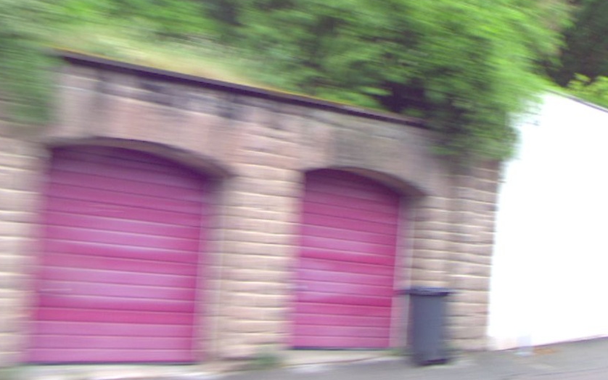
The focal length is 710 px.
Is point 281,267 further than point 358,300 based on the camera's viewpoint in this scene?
No

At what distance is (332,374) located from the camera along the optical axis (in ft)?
24.5

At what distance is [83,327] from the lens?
278 inches

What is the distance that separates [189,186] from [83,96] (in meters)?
1.69

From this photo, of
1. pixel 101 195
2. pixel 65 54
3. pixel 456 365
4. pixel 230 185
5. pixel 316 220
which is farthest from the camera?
pixel 316 220

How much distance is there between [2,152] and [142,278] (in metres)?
2.10

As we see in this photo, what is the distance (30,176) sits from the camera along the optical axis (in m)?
6.74

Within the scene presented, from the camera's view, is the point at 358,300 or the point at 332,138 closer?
the point at 332,138

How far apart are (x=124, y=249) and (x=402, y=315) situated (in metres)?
3.57

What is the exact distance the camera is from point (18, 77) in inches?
241

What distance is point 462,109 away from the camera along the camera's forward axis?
37.0ft

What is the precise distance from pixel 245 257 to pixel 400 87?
10.5 ft

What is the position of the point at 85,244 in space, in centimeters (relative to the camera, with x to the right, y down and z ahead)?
(-223, 53, 708)

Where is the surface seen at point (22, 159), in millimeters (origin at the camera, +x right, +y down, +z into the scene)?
(-2584, -285, 6306)

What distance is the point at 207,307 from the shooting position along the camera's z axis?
782 cm

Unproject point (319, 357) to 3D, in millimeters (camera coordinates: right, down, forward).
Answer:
(169, 1871, 8304)

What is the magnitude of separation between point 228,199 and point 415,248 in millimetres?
3045

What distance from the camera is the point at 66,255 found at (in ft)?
22.9

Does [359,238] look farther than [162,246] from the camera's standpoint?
Yes

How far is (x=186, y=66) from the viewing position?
24.2ft

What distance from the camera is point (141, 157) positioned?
7.57 meters

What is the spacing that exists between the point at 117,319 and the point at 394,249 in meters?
4.27

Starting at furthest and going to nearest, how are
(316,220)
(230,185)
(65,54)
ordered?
(316,220) > (230,185) > (65,54)
